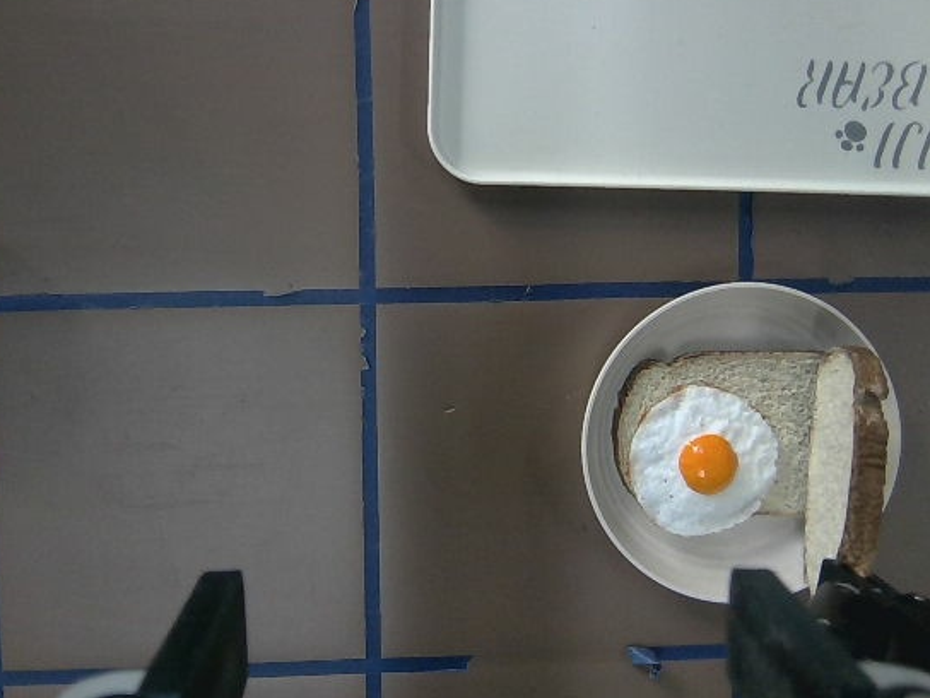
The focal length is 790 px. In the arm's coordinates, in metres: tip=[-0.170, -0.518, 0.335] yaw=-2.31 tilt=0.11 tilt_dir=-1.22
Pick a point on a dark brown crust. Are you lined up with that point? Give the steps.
Dark brown crust: at (871, 384)
Spot straight below the gripper: (416, 387)
Error right in the image ≈ 0.239 m
Error up in the image ≈ 0.005 m
Image right, in the arm's axes = (cos(yaw), sin(yaw)) = (cos(-2.31), sin(-2.31)) = (-0.674, -0.739)
Image up, in the arm's axes = (-sin(yaw), cos(yaw)) = (0.739, -0.674)
Move = error right * image right + error up * image up = 0.239 * (-0.674, -0.739) + 0.005 * (0.739, -0.674) = (-0.157, -0.180) m
New position = tip + move = (-0.170, -0.518) + (-0.157, -0.180) = (-0.327, -0.698) m
Distance to move = sqrt((-0.157)^2 + (-0.180)^2) = 0.239 m
Lined up (within 0.02 m)? 0.239 >= 0.02, so no
